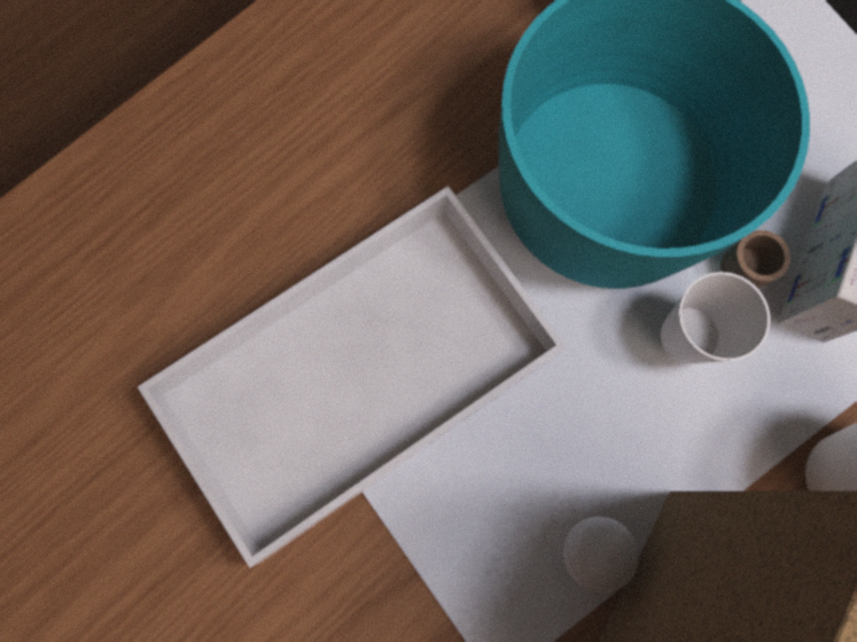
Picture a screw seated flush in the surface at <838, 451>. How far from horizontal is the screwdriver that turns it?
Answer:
Approximately 8°
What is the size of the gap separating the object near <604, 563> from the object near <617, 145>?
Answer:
Approximately 133 millimeters
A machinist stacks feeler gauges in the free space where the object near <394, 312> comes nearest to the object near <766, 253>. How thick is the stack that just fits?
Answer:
Approximately 115 millimeters
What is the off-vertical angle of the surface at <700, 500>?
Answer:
Approximately 0°
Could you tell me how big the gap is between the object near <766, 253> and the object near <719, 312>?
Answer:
Approximately 21 millimeters
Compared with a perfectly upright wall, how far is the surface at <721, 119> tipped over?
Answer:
Approximately 7°
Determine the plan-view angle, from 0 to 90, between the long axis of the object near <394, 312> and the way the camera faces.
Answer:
Approximately 51°
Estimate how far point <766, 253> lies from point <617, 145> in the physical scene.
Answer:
Approximately 113 millimeters
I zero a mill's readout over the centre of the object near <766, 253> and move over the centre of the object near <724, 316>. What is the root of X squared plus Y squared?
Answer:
Approximately 57 millimeters
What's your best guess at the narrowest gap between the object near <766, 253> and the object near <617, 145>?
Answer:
Approximately 9 millimeters
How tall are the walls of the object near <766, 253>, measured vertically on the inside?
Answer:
Approximately 25 millimeters
